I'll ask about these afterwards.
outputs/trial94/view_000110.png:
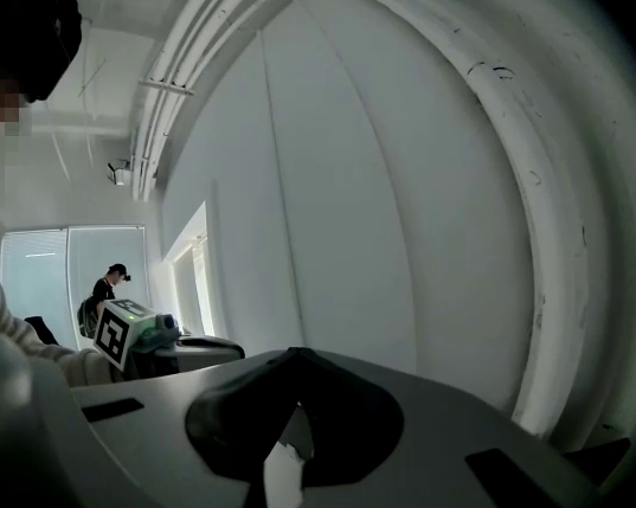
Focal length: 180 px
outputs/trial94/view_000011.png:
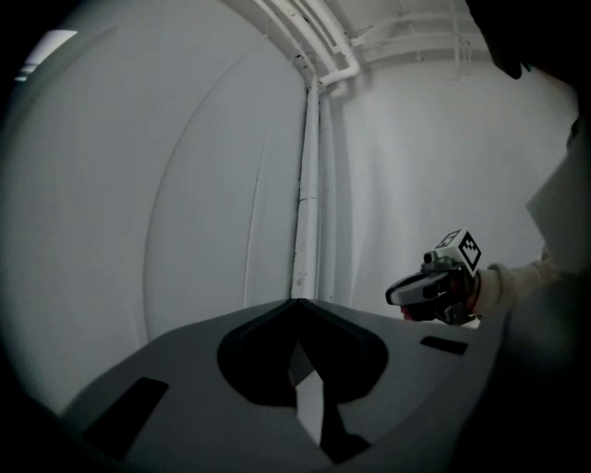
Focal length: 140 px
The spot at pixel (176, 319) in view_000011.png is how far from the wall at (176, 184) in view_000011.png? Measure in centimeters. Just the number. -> 34.9
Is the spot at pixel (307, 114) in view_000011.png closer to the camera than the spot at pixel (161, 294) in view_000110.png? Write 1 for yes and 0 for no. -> 1
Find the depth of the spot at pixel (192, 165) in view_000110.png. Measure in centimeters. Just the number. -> 115.0
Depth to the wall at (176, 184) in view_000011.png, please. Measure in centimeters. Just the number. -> 28.3
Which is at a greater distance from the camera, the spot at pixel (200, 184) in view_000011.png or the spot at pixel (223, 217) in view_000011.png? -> spot at pixel (223, 217) in view_000011.png
